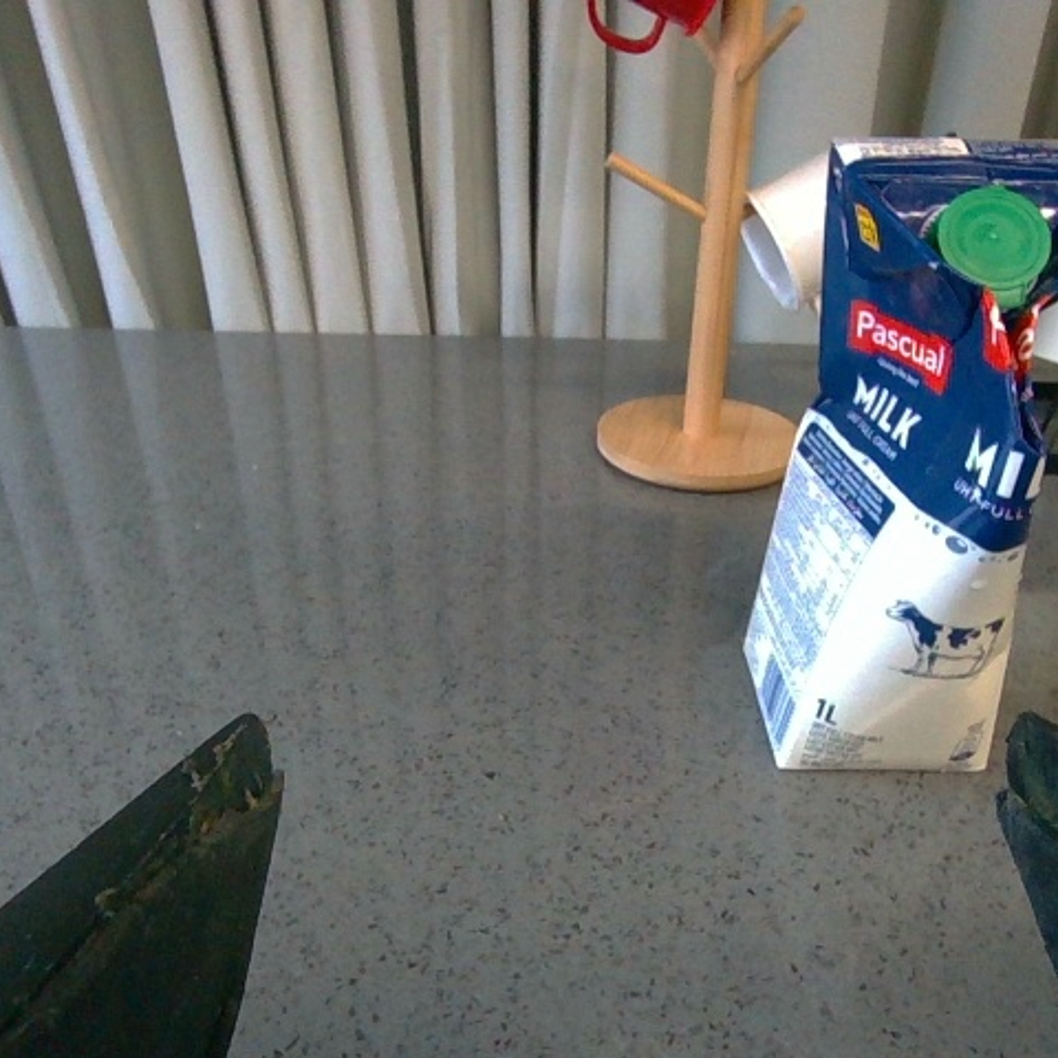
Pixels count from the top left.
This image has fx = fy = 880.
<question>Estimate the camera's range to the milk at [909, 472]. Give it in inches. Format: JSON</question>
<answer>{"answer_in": 10.0}</answer>
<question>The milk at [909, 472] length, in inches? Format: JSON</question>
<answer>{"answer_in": 7.8}</answer>
